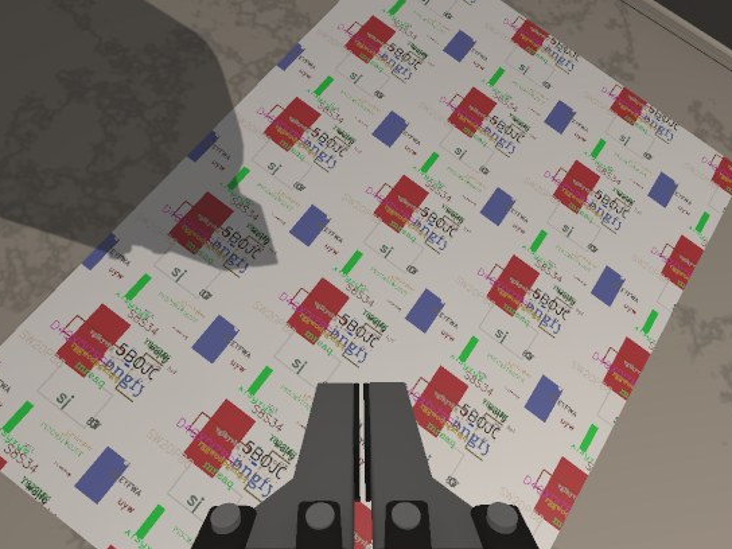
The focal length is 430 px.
Estimate the depth separation of the phone at <712, 14> relative to point <607, 339>.
A: 22.6 centimetres B: 4.9 centimetres C: 10.5 centimetres D: 48.7 centimetres
=> B: 4.9 centimetres
Determine the distance from the phone at <712, 14> to point <607, 339>.
A: 18.8 centimetres B: 3.1 centimetres C: 10.2 centimetres D: 5.6 centimetres
=> A: 18.8 centimetres
which one closer to camera, point <119, 411> or point <649, 437>?
A: point <119, 411> B: point <649, 437>
=> A: point <119, 411>
Find out if point <143, 403> is farther than 10 centimetres from the camera
A: Yes B: No
=> A: Yes
How much further from the camera does point <525, 67> appear to be than point <10, 154>?
A: 2.3 centimetres B: 4.9 centimetres
=> B: 4.9 centimetres
